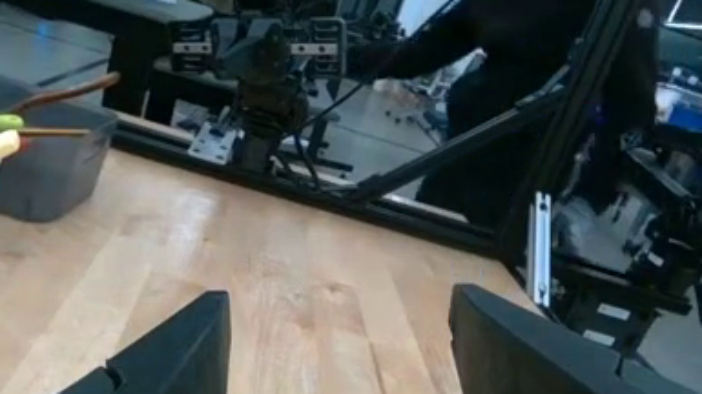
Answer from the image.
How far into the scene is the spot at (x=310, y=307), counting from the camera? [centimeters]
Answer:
Approx. 50.1 cm
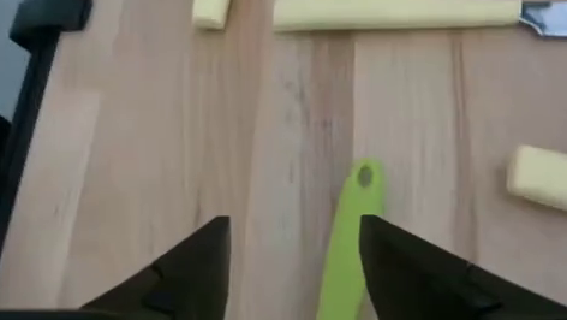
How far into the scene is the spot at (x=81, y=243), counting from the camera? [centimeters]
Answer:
Approx. 20.0 cm
